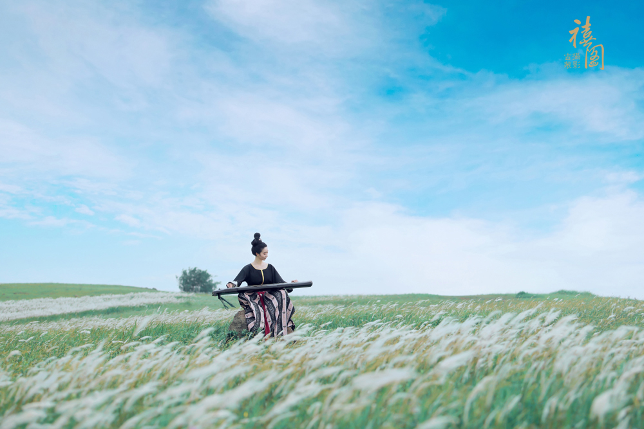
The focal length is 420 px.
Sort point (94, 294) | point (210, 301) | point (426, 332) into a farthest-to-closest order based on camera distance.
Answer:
point (94, 294) > point (210, 301) > point (426, 332)

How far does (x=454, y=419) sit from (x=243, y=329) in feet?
21.6

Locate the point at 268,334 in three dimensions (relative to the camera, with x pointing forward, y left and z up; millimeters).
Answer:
(7863, 991, -2234)

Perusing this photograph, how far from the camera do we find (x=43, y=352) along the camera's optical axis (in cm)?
764

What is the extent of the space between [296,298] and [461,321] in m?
17.8

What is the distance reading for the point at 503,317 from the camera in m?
4.64

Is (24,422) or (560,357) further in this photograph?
(560,357)

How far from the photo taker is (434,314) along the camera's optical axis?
11.0 m

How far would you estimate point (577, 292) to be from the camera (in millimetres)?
21766

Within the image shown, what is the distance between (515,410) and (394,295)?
23.3 meters

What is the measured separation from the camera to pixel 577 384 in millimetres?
3420

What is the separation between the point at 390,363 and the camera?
392cm

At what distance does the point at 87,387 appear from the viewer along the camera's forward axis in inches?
147

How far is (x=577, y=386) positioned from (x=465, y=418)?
133 centimetres

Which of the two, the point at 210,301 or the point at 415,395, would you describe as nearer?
the point at 415,395

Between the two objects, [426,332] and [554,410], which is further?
[426,332]

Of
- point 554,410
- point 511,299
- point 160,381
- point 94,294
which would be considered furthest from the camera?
point 94,294

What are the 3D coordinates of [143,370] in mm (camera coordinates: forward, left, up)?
(4074, 1721, -1506)

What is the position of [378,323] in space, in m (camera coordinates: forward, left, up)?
(9.75, -1.32, -2.52)

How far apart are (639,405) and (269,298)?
6350 millimetres

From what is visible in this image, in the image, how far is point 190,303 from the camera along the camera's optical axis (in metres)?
25.7

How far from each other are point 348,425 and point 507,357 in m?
2.27

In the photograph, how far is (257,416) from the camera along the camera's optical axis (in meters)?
3.32
